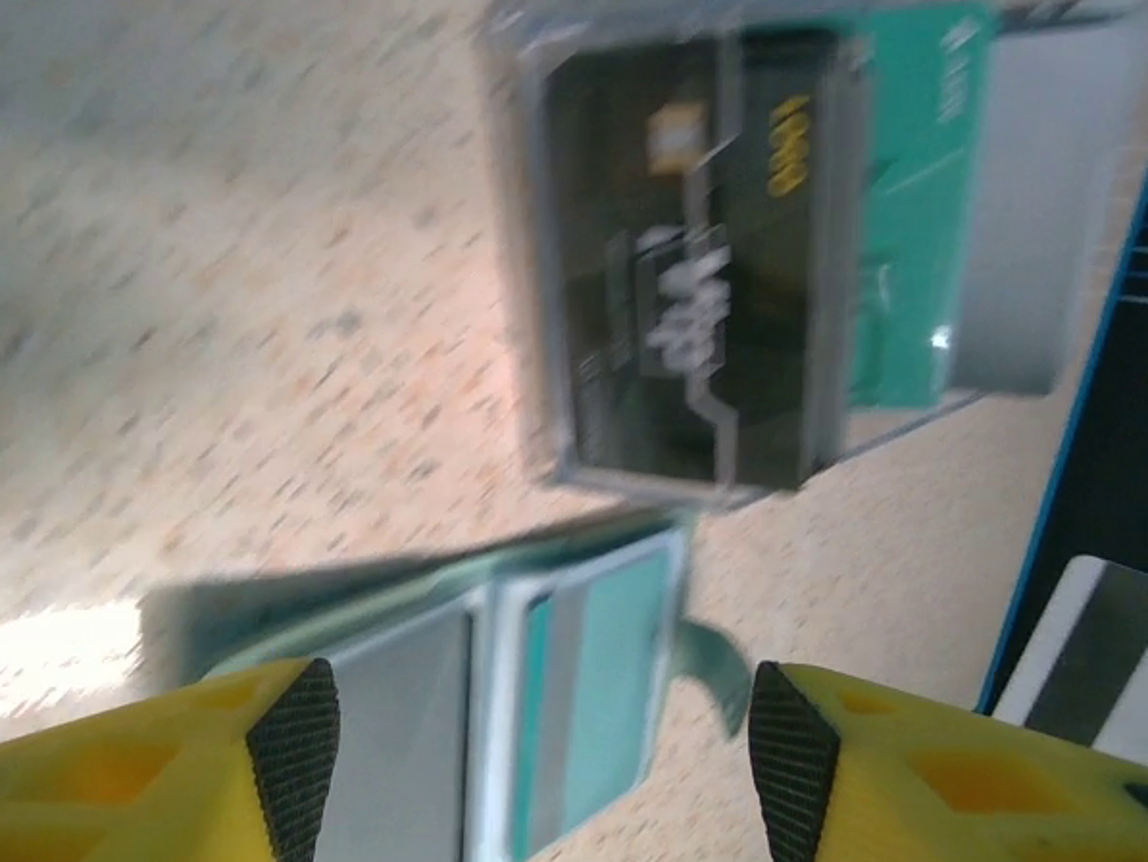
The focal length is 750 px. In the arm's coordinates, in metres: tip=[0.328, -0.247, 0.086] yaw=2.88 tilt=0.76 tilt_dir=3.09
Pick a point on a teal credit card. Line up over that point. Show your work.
Teal credit card: at (931, 45)
Where the gripper would land: (281, 508)
Gap right in the picture ≈ 0.122 m
Gap up in the picture ≈ 0.086 m
Picture right, in the arm's axes = (cos(yaw), sin(yaw)) = (cos(2.88), sin(2.88)) = (-0.966, 0.259)
Picture up, in the arm's axes = (-sin(yaw), cos(yaw)) = (-0.259, -0.966)
Move = gap right × picture right + gap up × picture up = 0.122 × (-0.966, 0.259) + 0.086 × (-0.259, -0.966) = (-0.140, -0.051) m
New position = tip + move = (0.328, -0.247) + (-0.140, -0.051) = (0.188, -0.298) m
Distance to move = √((-0.140)² + (-0.051)²) = 0.149 m
Lined up before the move (within 0.02 m)? 0.149 ≥ 0.02, so no
